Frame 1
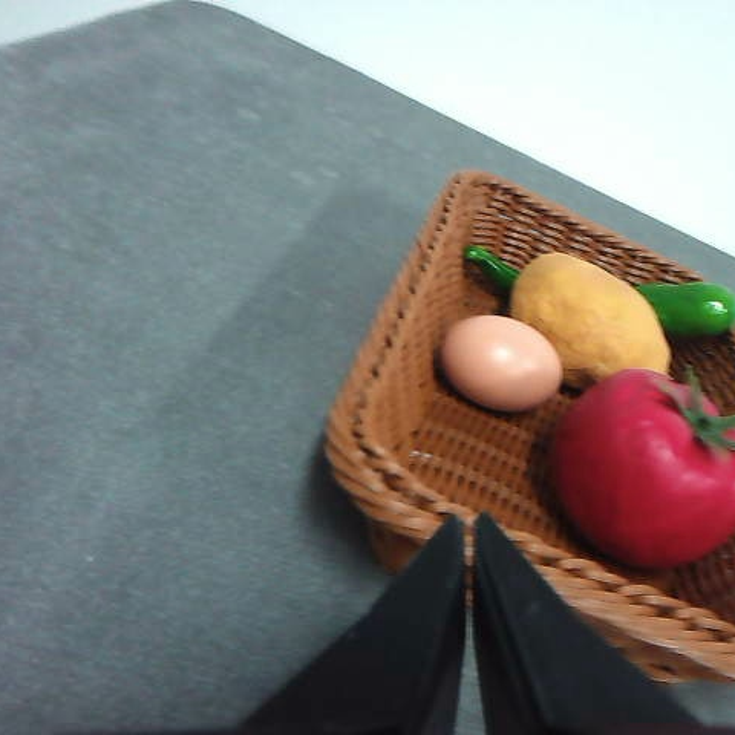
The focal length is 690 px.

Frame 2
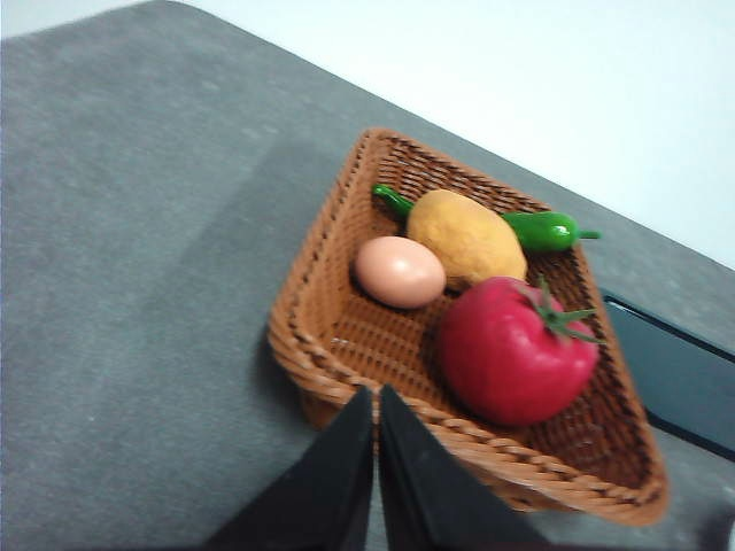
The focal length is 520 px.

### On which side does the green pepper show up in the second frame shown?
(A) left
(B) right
B

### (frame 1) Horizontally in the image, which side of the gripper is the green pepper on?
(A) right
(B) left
A

